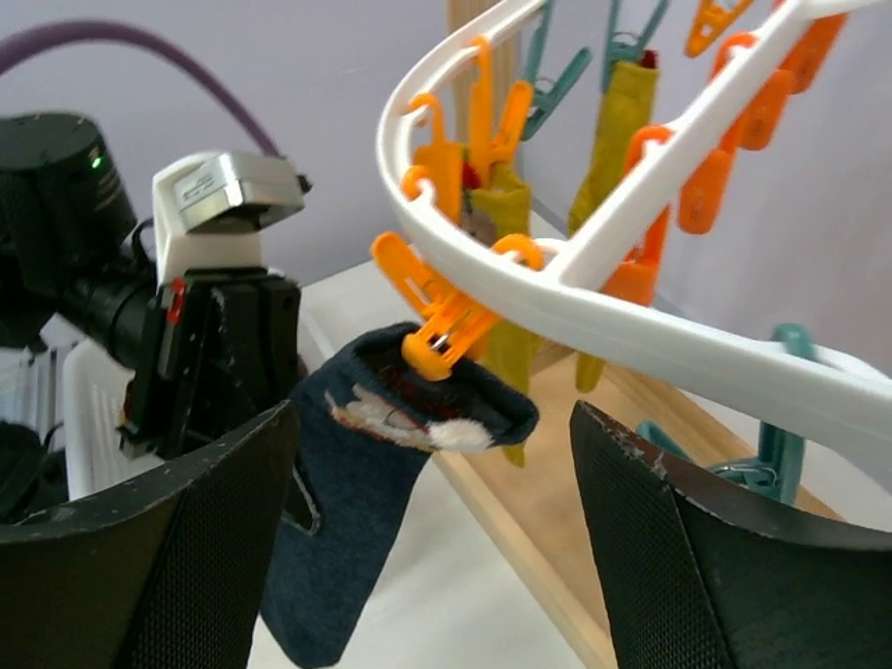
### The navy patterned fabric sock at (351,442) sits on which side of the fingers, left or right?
left

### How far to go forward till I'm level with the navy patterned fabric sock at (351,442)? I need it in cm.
4.9 centimetres

